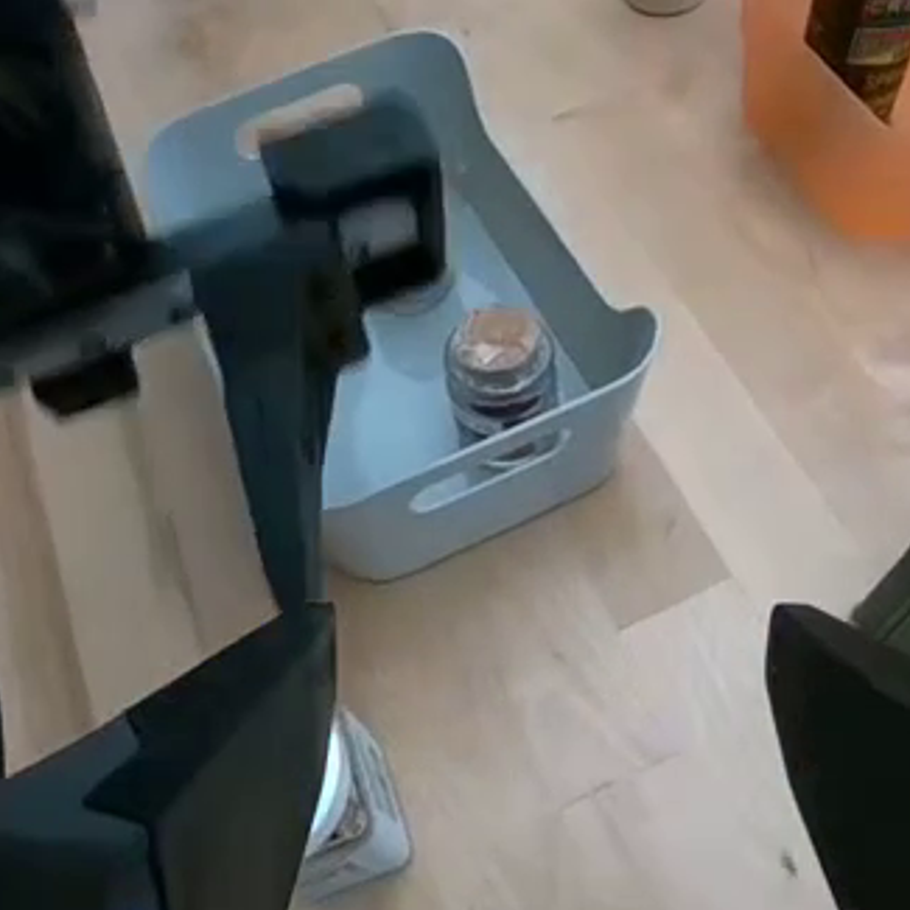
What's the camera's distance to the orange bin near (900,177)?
About 13.9 in.
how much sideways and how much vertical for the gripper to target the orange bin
Jog 6.3 in right and 1.7 in up.
